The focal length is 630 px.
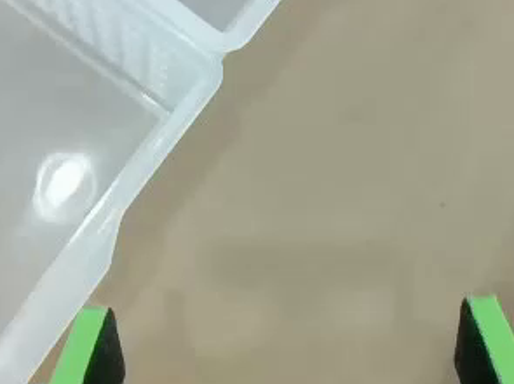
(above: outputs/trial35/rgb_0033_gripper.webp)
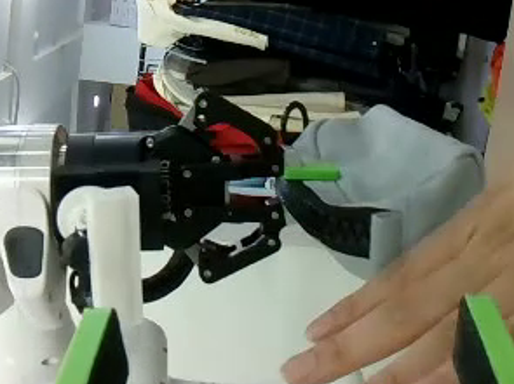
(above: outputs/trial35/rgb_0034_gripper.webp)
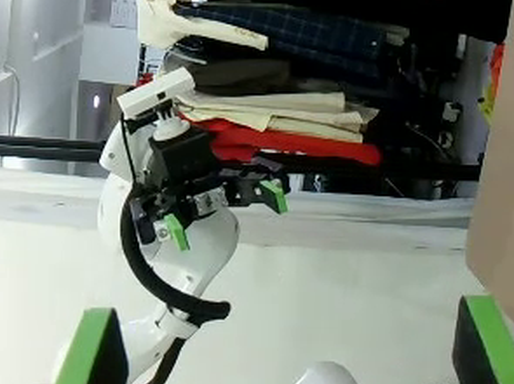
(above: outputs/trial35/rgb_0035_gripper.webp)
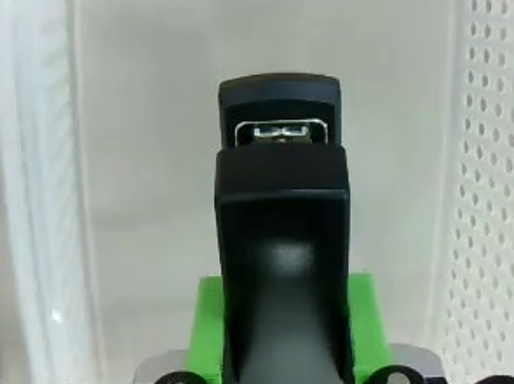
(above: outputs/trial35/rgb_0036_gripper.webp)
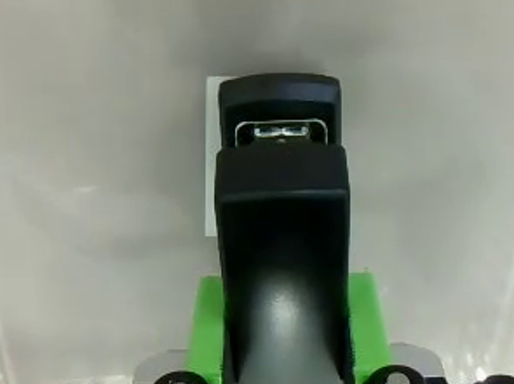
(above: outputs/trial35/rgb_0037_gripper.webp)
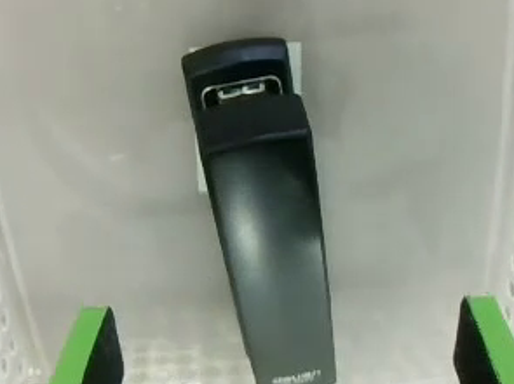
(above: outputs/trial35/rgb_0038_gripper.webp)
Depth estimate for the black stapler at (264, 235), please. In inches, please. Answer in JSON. {"value_in": 6.8}
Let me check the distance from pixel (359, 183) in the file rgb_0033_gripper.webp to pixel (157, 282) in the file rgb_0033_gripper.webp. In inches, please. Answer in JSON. {"value_in": 3.7}
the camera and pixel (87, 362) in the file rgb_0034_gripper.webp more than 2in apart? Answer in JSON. {"value": true}
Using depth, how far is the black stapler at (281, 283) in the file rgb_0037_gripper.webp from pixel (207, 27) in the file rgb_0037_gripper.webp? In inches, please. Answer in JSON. {"value_in": 2.8}
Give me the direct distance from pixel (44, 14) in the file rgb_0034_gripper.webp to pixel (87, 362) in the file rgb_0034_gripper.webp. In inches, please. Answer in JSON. {"value_in": 170.9}
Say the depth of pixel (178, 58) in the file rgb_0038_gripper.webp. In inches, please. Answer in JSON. {"value_in": 7.3}
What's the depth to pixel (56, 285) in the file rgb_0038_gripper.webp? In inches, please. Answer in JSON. {"value_in": 8.5}
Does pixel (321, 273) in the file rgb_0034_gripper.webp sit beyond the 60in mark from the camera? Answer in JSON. {"value": true}
